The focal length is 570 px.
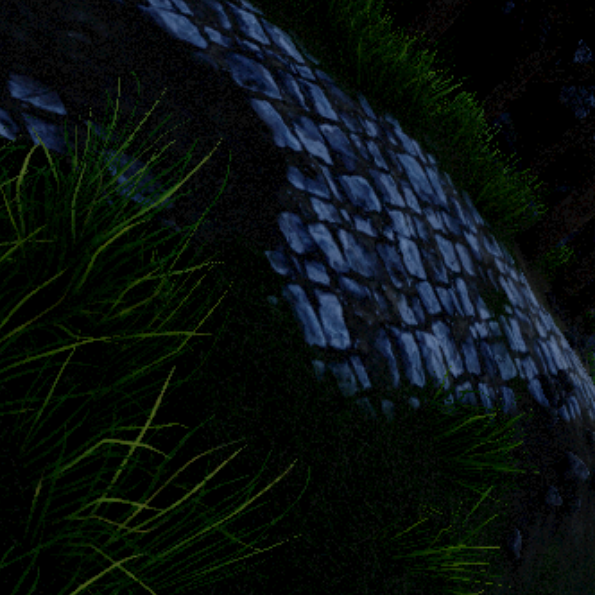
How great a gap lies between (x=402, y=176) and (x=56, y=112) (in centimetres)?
283

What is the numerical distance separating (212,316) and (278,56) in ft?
9.16

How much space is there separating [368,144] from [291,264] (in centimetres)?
198

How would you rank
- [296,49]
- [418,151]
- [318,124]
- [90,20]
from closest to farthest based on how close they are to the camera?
[90,20] → [318,124] → [296,49] → [418,151]

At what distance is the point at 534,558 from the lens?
4395mm

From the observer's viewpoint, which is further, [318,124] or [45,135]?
[318,124]

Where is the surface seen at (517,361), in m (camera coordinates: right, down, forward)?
(1.98, 0.57, 4.85)

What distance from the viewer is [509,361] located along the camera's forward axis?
4.76 m

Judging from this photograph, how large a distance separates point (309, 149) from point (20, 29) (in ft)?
5.41

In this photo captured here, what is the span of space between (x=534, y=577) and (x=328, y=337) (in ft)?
10.7

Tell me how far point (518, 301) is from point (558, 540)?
2.38m

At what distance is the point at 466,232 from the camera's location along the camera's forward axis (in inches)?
213

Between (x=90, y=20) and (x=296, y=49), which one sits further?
(x=296, y=49)

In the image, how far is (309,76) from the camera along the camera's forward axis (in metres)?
4.77

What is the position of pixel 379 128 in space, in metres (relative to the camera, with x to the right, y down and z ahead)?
(0.74, -1.39, 5.11)

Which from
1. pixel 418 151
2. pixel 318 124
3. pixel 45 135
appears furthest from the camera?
pixel 418 151

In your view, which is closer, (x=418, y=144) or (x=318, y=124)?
(x=318, y=124)

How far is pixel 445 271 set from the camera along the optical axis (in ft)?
15.0

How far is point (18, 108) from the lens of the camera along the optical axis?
2.68m

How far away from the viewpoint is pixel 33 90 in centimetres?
283

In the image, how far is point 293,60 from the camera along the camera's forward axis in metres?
4.77

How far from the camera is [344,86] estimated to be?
510cm

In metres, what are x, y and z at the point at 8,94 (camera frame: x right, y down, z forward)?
(-1.13, -0.78, 2.71)
